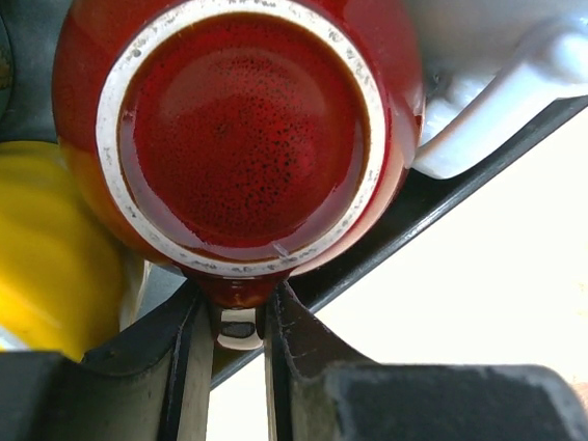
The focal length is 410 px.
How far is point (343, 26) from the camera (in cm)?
7.9
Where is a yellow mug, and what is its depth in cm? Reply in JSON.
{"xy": [25, 272], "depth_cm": 9.2}
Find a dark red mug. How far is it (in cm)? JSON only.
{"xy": [238, 99], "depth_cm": 8.5}
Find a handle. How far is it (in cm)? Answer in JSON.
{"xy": [548, 67], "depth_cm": 8.3}
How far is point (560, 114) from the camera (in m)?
0.146
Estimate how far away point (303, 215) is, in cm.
9.3
